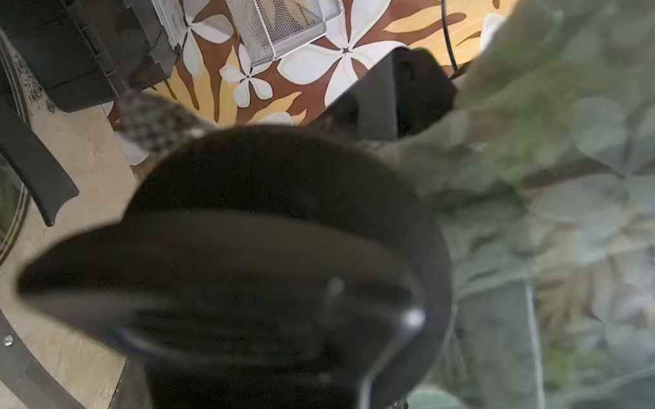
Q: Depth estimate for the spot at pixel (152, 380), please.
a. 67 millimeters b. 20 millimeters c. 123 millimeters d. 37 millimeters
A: a.
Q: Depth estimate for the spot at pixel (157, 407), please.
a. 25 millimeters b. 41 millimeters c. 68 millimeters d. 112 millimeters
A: c.
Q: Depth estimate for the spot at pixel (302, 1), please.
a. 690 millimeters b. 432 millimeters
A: a.
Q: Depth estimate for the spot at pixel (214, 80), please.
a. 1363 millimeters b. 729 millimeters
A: b.
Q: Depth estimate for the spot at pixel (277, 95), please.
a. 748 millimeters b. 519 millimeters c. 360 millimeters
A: a.
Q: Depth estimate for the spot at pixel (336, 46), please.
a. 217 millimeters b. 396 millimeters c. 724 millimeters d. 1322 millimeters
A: c.
